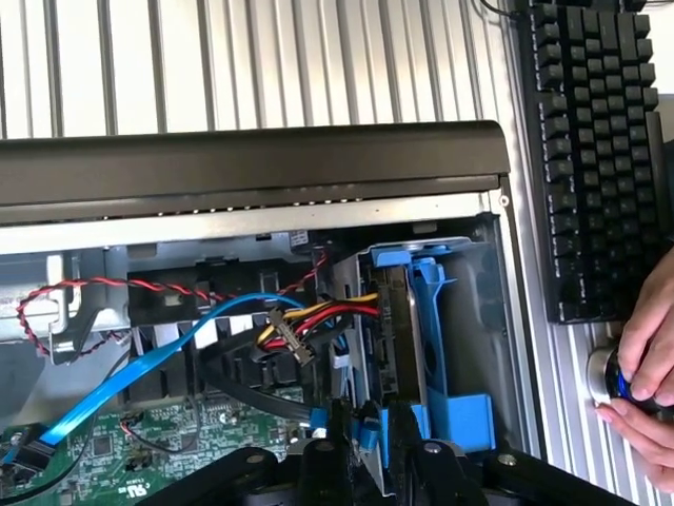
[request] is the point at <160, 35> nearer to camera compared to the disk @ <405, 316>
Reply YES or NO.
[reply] NO
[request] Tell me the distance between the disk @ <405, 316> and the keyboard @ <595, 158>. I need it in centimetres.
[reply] Just about 27.8 cm.
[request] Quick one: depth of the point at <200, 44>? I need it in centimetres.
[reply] About 34.9 cm.
